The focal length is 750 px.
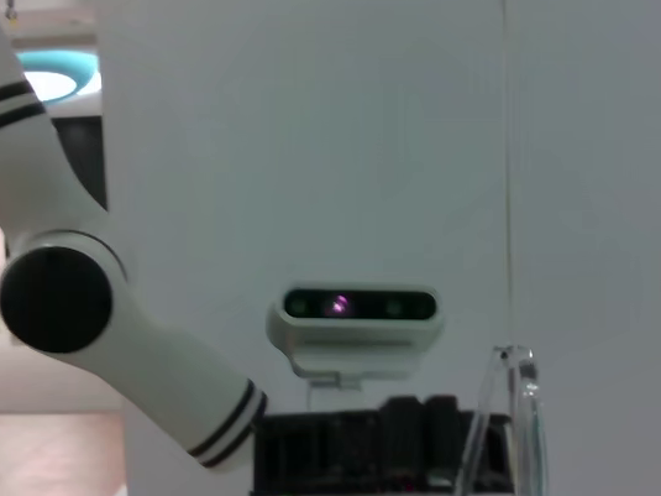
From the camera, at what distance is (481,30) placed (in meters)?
0.714

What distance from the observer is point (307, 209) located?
2.485ft

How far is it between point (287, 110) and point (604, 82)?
30.7 cm

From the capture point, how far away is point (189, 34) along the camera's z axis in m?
0.753

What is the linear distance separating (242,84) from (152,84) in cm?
9.3

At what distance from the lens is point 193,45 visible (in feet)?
2.473

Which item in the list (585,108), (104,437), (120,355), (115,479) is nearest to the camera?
(120,355)

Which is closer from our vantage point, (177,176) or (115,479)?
(177,176)

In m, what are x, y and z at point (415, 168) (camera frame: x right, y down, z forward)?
(0.085, -0.079, 0.738)

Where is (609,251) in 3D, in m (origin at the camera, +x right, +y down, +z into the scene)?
(0.270, 0.004, 0.721)

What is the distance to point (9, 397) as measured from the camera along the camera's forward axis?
4.568 metres

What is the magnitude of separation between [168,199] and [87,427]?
370.4 cm

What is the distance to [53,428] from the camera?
13.535ft

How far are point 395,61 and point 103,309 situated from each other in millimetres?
426

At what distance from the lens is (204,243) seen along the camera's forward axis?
775mm

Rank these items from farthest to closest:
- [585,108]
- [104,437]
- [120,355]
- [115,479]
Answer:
1. [104,437]
2. [115,479]
3. [585,108]
4. [120,355]

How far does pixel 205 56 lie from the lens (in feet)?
2.471

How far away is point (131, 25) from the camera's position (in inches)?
29.93

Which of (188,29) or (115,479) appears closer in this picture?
(188,29)

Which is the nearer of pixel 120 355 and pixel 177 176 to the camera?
pixel 120 355

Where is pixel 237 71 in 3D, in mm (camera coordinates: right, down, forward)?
(-93, -178, 751)

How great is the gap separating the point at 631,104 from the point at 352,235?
0.294m

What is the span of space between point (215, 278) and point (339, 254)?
0.432ft
